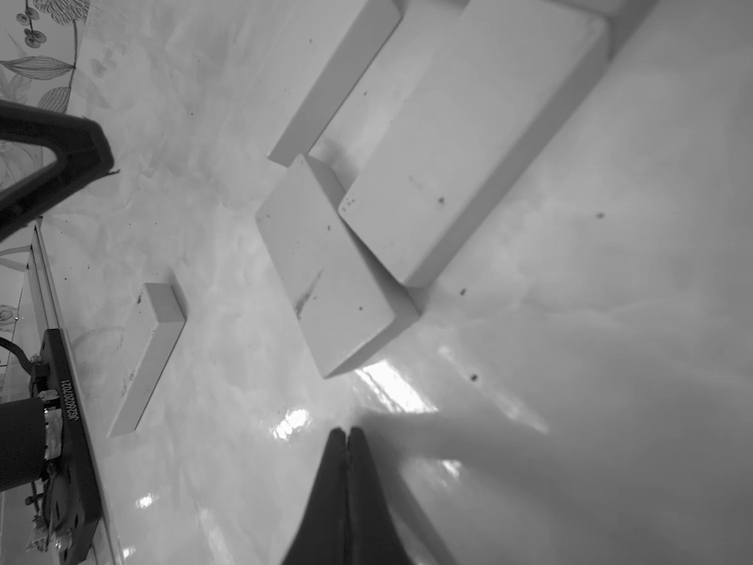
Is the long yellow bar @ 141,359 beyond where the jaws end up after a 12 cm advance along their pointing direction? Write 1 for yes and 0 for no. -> 0
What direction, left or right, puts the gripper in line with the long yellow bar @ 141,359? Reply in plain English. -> Left!
